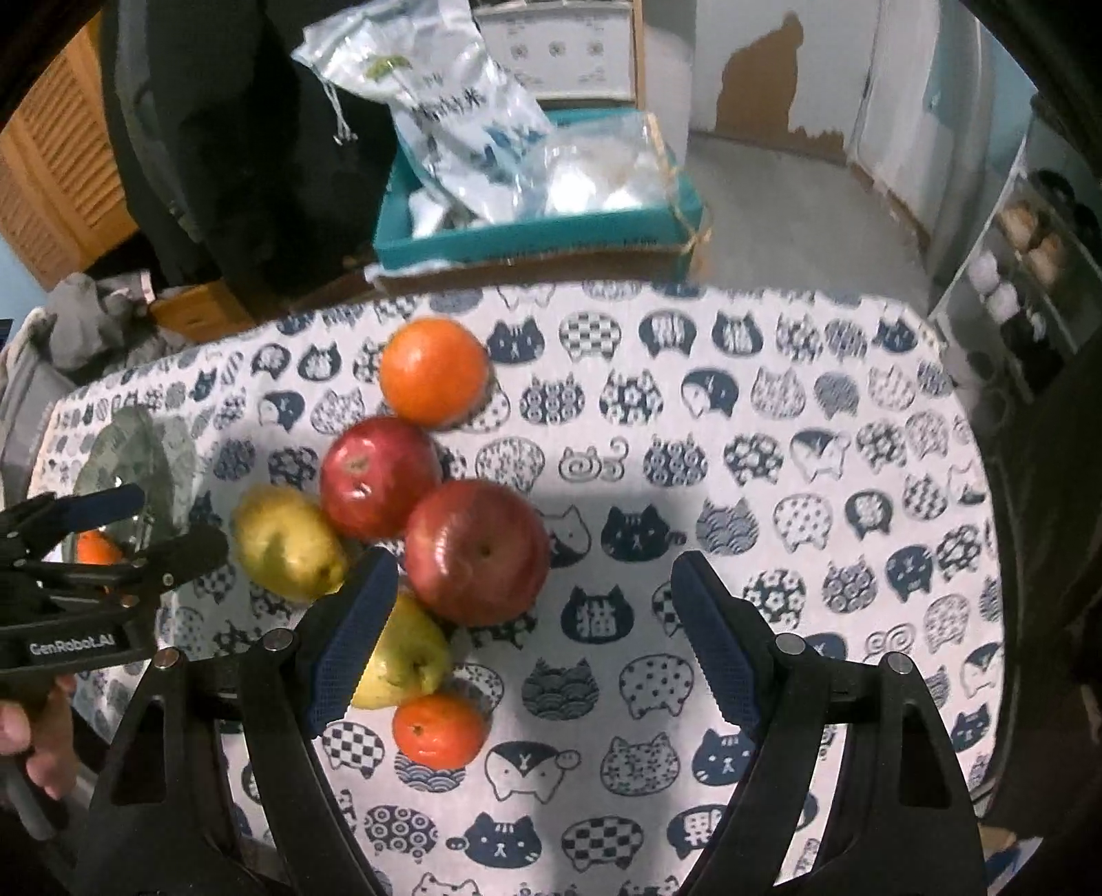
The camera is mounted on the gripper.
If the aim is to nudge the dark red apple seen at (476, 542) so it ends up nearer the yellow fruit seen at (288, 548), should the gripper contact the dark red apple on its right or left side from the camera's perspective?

Right

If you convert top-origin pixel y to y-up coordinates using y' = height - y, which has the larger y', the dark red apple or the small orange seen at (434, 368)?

The small orange

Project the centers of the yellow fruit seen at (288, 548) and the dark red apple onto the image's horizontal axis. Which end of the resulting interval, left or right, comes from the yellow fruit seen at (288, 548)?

Left

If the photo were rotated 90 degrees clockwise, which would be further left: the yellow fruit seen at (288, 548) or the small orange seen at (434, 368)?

The yellow fruit

